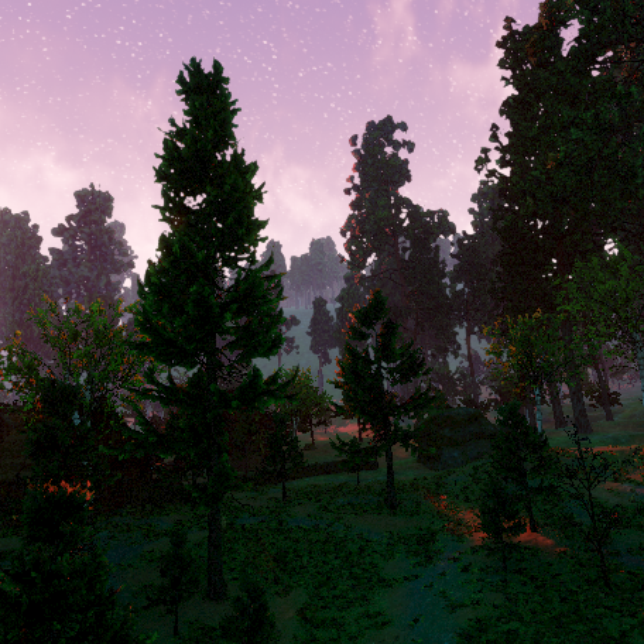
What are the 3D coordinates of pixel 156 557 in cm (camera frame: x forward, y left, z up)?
(2263, 842, -1188)

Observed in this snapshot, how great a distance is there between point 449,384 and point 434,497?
4496cm

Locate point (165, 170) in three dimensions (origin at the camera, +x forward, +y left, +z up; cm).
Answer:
(2081, 725, 702)

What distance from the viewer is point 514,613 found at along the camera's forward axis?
15.0m

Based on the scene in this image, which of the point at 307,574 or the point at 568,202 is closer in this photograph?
the point at 307,574

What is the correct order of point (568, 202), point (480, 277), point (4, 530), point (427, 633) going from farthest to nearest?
point (480, 277)
point (568, 202)
point (4, 530)
point (427, 633)

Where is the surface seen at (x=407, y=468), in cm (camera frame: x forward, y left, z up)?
(4100, -767, -1324)

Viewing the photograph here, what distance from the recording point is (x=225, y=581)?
20.9m

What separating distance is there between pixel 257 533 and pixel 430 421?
64.3 feet

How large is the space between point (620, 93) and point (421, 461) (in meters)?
34.3

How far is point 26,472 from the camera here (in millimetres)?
28109

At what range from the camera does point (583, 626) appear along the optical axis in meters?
13.9

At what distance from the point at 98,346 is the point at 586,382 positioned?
225 ft

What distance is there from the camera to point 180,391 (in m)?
21.4

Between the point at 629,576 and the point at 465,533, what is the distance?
27.8 feet

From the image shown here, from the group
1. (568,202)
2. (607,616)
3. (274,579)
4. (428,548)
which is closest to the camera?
(607,616)

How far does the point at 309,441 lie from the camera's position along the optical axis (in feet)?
224

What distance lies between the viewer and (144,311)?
18536mm

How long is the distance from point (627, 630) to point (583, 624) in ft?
3.82

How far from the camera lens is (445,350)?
71002mm

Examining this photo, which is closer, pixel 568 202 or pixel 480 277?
pixel 568 202

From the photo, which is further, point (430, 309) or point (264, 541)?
point (430, 309)

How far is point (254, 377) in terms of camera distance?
18348 millimetres
